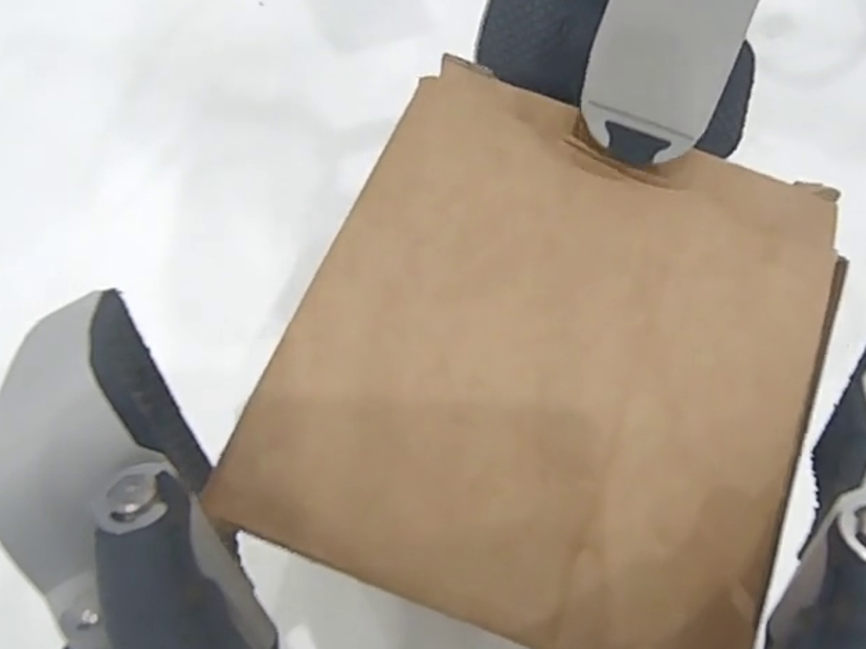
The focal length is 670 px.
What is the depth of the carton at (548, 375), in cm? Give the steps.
Actual size ≈ 8.0 cm
Edge pixels: (307, 291), (795, 461)
Apparent size = √((795 − 307)² + (461 − 291)²) = 517 px
Depth = focal length × actual size / apparent size = 670 × 8.0 / 517 = 10.4 cm
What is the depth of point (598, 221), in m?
0.112
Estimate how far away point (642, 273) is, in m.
0.110
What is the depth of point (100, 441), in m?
0.083
